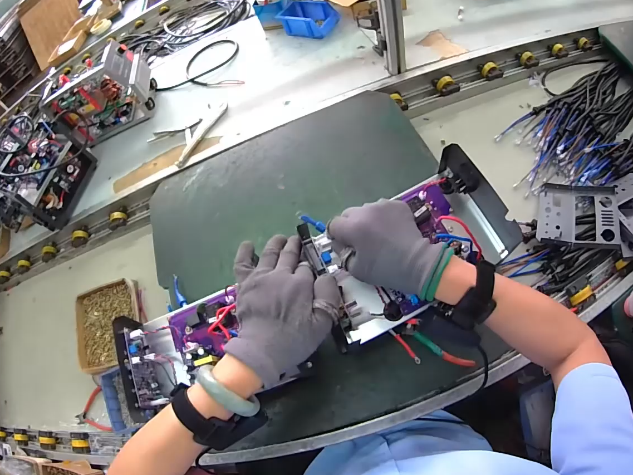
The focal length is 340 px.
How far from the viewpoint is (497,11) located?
0.758m

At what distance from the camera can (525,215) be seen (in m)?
0.604

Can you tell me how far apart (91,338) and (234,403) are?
613mm

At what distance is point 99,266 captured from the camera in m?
0.767

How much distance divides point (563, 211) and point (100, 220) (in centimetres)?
111.5

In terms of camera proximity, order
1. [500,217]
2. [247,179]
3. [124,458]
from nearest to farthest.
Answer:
[124,458], [500,217], [247,179]

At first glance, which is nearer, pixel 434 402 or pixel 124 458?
pixel 124 458

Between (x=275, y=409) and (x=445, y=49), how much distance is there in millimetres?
852

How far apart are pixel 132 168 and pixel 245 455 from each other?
0.720 meters

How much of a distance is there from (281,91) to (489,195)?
1.871 feet

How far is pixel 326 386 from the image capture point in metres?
0.494

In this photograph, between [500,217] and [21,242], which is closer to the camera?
[500,217]

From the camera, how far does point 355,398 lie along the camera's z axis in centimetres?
47.7

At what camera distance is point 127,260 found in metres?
0.758

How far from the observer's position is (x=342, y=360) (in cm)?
49.3

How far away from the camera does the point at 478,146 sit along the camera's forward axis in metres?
0.691

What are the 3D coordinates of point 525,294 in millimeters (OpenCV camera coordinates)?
(206, 59, 286)

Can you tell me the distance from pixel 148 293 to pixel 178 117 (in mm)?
462

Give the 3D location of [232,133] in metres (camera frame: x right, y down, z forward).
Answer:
(-0.190, -0.239, 0.742)

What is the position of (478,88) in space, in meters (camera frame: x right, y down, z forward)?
(0.413, -0.352, 0.720)

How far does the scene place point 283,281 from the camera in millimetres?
333

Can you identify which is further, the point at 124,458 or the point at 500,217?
the point at 500,217

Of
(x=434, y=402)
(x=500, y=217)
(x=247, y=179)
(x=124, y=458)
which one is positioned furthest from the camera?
(x=247, y=179)
